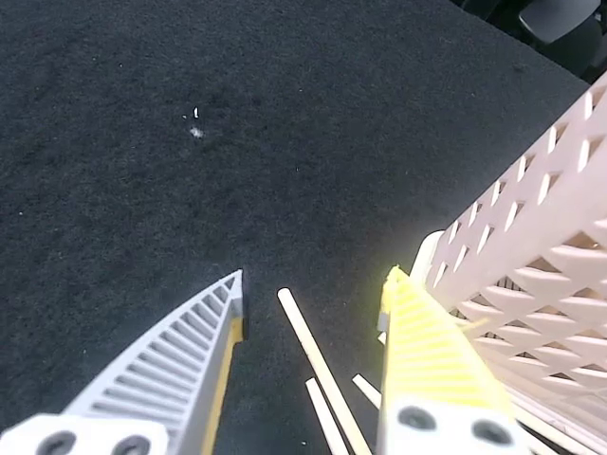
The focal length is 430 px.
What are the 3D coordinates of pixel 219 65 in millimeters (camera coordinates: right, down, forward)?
(-44, -94, 260)

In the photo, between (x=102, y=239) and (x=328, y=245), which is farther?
(x=328, y=245)

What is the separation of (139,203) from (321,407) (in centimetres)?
12.1

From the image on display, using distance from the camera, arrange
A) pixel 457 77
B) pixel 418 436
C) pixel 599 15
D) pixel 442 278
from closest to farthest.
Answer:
pixel 418 436 < pixel 442 278 < pixel 457 77 < pixel 599 15

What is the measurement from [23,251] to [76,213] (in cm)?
2.6

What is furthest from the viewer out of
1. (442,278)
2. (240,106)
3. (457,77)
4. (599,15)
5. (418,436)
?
(599,15)

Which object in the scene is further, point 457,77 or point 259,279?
point 457,77

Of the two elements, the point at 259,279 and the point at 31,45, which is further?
the point at 31,45

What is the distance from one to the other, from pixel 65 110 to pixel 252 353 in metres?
0.15

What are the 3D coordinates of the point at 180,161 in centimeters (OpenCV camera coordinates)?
(-5.7, -3.1, 21.8)

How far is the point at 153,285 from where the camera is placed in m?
0.18

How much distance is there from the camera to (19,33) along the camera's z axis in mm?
232

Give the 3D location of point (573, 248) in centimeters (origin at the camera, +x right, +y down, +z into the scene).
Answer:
(7.6, 0.7, 11.7)

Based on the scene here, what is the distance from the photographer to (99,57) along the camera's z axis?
23.9 cm

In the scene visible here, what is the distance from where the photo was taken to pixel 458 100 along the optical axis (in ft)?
0.99

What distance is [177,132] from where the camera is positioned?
0.746 ft

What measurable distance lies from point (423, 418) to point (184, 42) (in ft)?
0.82

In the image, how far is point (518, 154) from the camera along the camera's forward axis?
0.29m

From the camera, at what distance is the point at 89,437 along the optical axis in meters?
0.06

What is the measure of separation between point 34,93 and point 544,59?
1.231ft

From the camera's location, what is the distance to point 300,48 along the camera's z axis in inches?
11.29

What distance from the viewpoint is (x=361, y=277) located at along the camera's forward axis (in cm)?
21.1

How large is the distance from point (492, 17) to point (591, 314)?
53.5 cm
